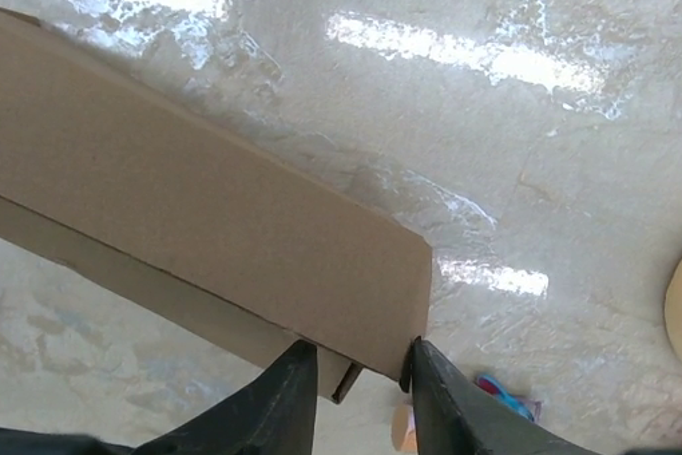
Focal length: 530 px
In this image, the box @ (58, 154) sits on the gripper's left.
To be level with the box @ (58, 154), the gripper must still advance 3 cm.
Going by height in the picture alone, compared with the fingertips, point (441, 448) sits lower.
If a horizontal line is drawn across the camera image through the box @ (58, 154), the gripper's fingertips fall below it.
